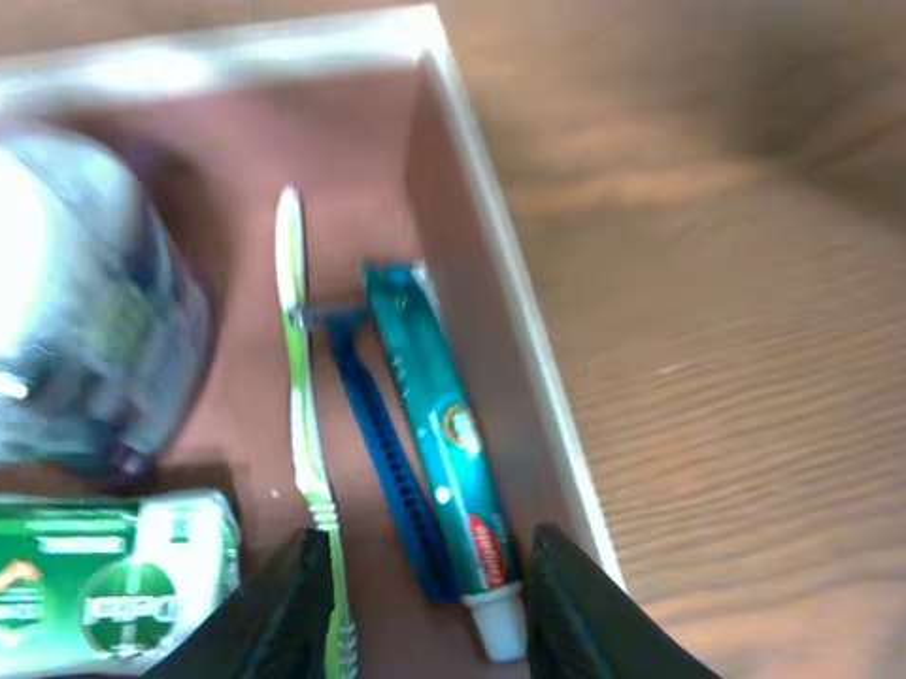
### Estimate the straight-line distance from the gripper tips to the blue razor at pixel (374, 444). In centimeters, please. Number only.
13.1

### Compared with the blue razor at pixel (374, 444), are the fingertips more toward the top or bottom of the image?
bottom

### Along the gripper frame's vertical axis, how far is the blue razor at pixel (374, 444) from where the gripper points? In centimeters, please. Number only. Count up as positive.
-6.1

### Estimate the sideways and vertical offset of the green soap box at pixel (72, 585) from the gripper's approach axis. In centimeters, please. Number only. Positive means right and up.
[-9.9, -6.9]

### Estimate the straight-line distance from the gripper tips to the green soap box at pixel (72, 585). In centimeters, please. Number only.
13.3

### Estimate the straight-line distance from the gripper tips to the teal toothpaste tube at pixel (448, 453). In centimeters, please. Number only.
11.7

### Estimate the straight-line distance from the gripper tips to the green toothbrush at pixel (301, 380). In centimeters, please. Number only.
14.3

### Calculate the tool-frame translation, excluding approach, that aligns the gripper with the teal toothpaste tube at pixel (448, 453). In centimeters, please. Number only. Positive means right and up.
[1.2, -5.6]

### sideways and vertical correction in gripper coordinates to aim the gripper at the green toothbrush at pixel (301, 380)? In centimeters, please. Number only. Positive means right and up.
[-4.2, -4.3]

